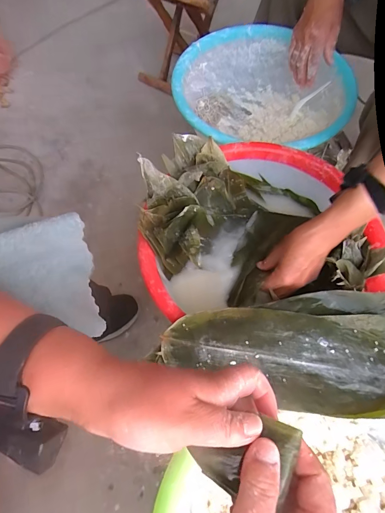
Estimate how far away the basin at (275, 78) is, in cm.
67.4
